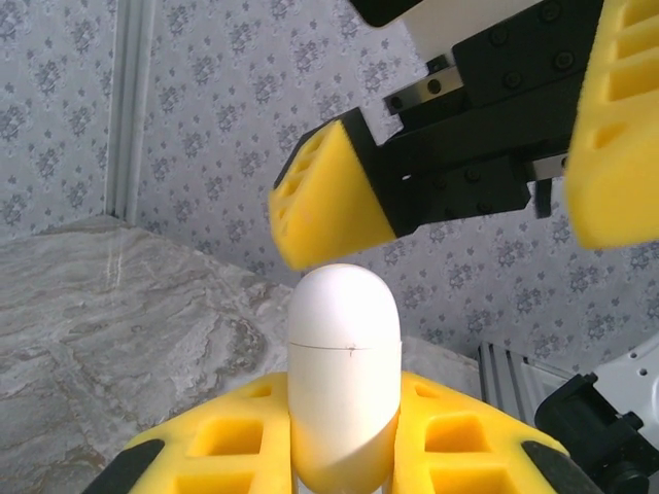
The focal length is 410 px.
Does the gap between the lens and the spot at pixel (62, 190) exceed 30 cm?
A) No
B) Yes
B)
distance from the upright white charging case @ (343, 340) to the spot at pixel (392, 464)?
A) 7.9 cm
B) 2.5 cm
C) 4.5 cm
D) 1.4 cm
B)
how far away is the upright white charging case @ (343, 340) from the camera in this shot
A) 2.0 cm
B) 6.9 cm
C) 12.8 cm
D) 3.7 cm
B)
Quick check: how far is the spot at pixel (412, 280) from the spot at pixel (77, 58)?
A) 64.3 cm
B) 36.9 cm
A)
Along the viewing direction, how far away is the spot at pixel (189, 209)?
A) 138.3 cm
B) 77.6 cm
B)
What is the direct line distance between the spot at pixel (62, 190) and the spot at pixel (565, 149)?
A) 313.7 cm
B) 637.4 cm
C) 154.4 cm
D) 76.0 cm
D)
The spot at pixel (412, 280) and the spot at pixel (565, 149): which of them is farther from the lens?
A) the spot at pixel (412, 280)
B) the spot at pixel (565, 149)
A)
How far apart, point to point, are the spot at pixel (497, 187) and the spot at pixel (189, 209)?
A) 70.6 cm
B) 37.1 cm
A)
